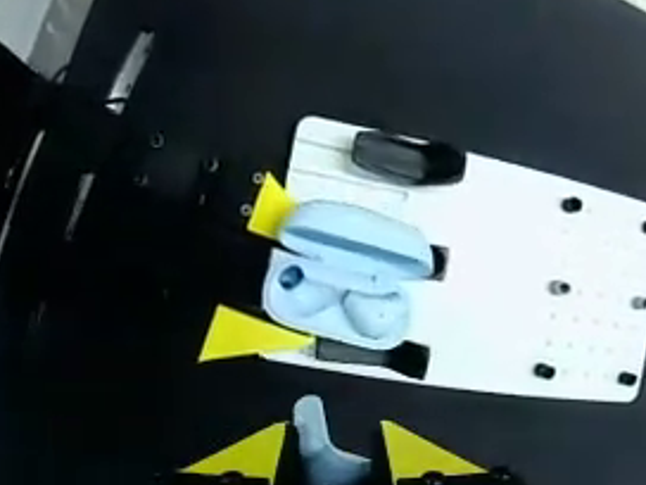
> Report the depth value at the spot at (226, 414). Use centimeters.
31 cm
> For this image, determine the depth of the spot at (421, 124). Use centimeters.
33 cm
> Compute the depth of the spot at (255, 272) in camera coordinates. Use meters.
0.16 m
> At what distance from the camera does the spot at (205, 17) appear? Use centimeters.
32 cm
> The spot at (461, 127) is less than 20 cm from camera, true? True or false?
false
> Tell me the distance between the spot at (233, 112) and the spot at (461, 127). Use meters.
0.15 m
